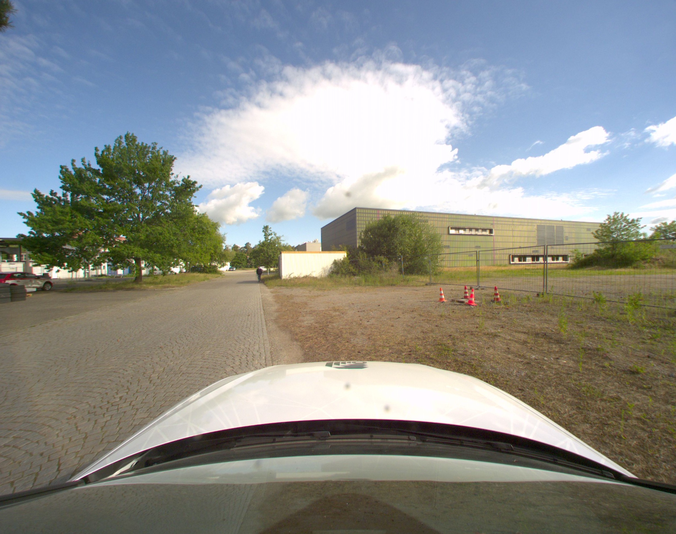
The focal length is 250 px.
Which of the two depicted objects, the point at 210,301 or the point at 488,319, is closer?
the point at 488,319

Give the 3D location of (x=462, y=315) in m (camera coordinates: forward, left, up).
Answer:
(6.90, -3.28, -1.34)

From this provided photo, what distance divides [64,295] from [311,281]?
16.0 meters

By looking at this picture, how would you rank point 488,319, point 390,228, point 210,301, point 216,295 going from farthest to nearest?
point 390,228
point 216,295
point 210,301
point 488,319

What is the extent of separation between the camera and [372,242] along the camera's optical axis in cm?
2640

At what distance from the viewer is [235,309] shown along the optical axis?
29.6 feet

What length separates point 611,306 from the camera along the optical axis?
7.33m

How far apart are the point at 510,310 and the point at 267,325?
675 centimetres

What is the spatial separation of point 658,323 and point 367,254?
67.4ft

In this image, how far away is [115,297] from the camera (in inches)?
561

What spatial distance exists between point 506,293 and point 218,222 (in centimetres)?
3955

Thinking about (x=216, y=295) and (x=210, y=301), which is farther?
(x=216, y=295)

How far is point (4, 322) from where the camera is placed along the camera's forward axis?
744 cm

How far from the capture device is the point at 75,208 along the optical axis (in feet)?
55.3

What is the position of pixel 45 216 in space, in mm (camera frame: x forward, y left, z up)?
(15221, 17895, 2928)

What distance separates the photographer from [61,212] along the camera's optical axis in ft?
52.4

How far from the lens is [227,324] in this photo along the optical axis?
670 cm

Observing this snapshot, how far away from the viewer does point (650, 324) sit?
550 cm

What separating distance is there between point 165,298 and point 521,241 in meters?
60.0

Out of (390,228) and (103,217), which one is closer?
(103,217)

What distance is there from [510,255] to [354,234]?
33192 millimetres

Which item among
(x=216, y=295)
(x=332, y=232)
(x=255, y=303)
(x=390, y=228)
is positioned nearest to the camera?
(x=255, y=303)

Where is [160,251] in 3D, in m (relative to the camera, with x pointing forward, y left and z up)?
(19.61, 14.13, 1.07)
